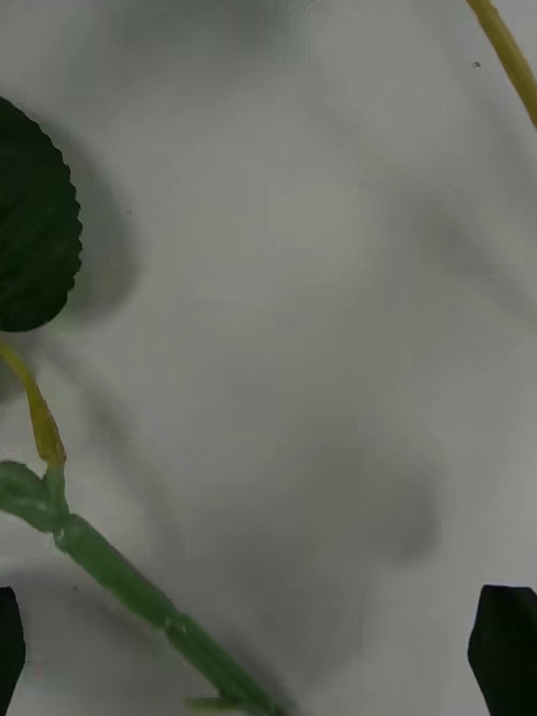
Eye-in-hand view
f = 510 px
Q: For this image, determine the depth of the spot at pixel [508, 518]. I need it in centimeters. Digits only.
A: 12.8
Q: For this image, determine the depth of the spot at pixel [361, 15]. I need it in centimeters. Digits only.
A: 9.8
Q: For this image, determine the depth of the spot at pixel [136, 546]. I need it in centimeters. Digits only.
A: 10.6
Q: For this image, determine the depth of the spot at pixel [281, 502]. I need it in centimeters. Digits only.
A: 11.2
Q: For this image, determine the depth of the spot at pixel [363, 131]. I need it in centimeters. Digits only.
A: 10.3
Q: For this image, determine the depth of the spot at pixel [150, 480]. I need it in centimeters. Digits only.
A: 10.5
